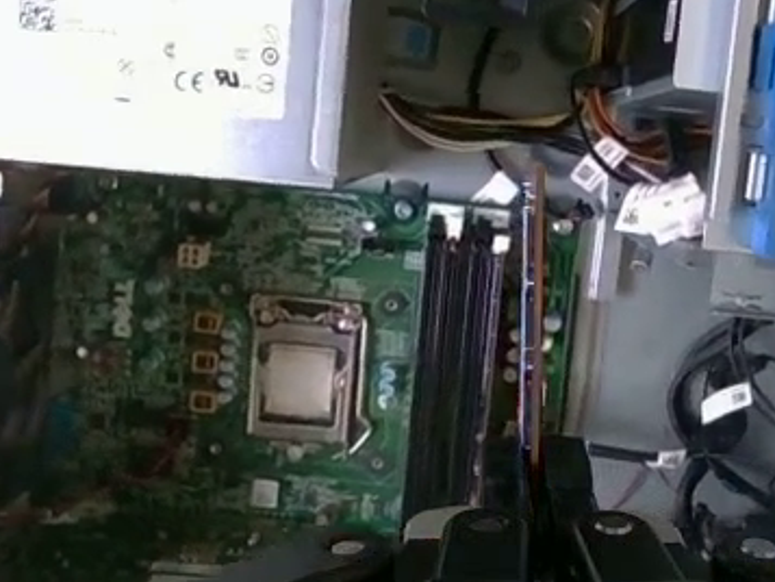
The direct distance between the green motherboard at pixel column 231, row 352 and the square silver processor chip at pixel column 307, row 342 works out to 3.4cm.
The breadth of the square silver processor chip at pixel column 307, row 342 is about 5.0cm.
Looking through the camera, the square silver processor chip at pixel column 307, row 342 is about 38.8cm away.
